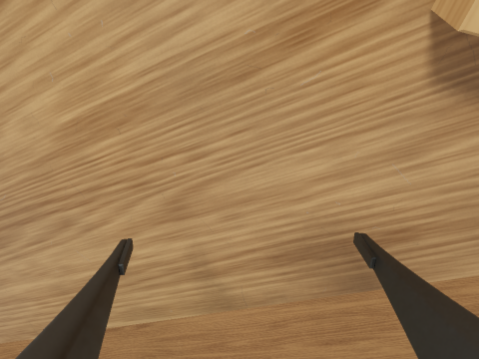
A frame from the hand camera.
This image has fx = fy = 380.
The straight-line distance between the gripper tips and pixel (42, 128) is 12.2 cm.
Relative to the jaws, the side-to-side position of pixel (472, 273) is 11.8 cm right.
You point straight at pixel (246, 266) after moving 0.9 cm right and 5.8 cm down.
